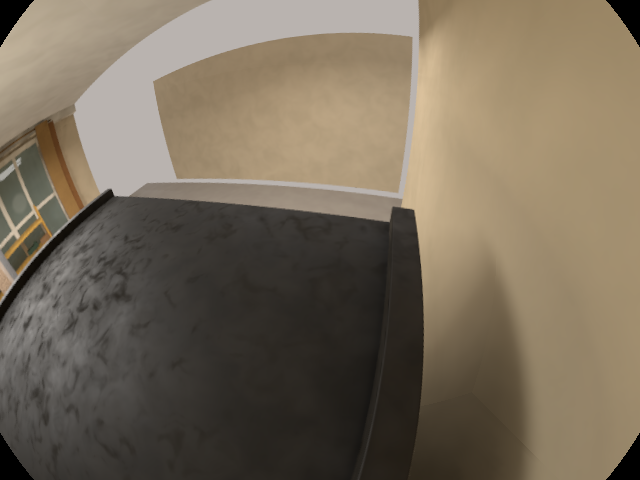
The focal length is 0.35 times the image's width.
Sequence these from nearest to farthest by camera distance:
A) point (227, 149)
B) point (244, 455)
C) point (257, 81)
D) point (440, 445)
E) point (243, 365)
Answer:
1. point (244, 455)
2. point (243, 365)
3. point (440, 445)
4. point (257, 81)
5. point (227, 149)

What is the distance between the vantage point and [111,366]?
0.420 feet

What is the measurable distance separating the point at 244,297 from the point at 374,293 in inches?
4.91

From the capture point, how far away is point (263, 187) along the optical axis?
4136 mm

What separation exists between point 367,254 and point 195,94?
505.8 cm

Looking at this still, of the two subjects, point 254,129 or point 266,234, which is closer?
point 266,234

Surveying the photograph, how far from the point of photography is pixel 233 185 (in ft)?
14.138

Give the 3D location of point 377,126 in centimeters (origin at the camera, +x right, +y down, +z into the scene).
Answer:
(91.2, -180.1, 318.4)

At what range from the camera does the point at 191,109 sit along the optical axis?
3654mm

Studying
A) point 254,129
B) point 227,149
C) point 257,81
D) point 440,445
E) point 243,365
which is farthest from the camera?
point 227,149

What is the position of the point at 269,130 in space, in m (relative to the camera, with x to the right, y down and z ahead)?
(-0.913, -1.981, 3.676)

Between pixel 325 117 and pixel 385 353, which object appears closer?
pixel 385 353

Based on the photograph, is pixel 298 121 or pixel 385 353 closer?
pixel 385 353

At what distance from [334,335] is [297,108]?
388.8 centimetres

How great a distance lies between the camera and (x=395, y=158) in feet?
11.284

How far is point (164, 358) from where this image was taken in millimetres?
148

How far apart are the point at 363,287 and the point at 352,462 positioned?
0.155 meters

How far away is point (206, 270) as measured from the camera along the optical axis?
0.233 metres

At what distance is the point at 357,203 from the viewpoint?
3557 millimetres

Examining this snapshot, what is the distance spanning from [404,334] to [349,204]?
11.404 feet

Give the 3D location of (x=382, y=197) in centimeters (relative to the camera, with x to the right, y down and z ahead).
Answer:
(106.8, -72.6, 370.2)

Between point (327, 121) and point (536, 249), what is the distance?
372.5 cm

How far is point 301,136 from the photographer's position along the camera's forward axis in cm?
362.2
